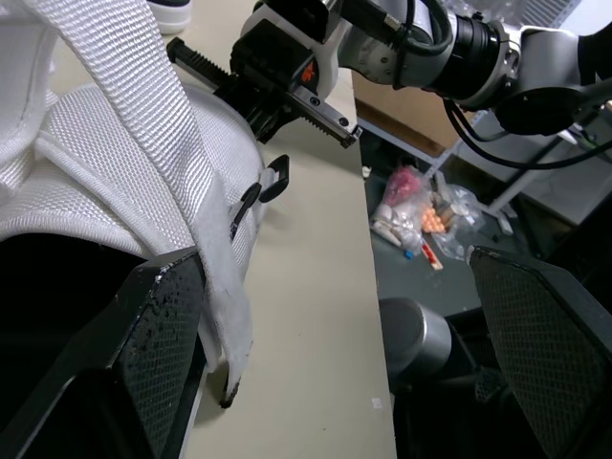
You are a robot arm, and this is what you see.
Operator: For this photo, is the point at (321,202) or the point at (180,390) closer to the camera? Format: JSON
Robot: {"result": "point at (180,390)"}
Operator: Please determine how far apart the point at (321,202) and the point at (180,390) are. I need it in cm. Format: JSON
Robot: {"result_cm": 18.8}
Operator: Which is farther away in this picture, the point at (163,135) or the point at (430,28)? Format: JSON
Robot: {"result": "point at (430,28)"}
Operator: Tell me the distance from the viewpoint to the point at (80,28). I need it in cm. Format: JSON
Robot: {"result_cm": 7.2}
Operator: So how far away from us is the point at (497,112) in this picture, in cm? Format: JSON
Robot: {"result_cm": 31.2}
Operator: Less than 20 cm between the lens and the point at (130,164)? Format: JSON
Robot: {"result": true}
